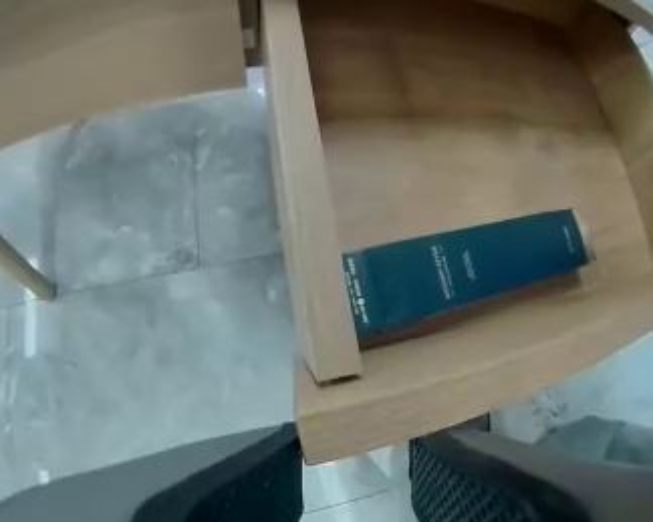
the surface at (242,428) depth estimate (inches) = 15.7
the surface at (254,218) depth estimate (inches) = 20.6
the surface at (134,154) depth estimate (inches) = 21.8
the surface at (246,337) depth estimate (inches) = 17.6
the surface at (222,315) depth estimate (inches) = 17.9
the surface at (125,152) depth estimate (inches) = 21.8
